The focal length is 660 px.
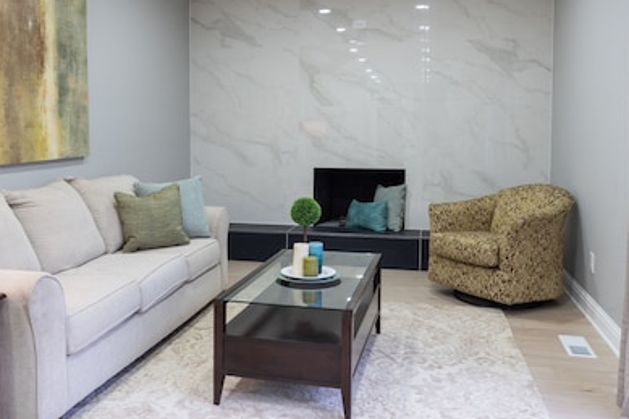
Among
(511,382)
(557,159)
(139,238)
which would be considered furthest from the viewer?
(557,159)

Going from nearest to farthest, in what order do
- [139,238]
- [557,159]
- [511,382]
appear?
[511,382] → [139,238] → [557,159]

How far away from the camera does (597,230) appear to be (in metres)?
4.06

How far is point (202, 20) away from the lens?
6203 millimetres

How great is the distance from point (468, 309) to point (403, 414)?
5.81 feet

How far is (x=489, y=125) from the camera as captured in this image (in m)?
5.86

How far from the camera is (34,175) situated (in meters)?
3.91

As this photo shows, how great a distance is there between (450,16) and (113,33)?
2889 millimetres

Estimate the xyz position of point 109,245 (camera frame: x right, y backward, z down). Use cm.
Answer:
(-123, -386, 21)

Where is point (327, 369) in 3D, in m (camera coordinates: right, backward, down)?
(0.05, -2.72, 0.66)

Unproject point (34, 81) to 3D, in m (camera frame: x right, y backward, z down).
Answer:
(-1.66, -3.80, -0.76)

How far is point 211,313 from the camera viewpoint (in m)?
4.24

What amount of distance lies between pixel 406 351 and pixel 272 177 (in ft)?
10.2

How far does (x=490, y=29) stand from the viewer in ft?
18.9

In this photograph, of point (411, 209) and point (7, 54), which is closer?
point (7, 54)

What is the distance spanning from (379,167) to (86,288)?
3.62 m

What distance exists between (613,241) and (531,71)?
246 cm

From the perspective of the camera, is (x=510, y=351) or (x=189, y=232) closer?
(x=510, y=351)

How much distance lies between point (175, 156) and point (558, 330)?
11.8 ft

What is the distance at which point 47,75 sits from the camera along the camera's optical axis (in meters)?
3.92

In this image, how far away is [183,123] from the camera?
20.2 feet

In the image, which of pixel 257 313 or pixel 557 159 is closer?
pixel 257 313

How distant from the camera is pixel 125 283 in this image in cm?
307
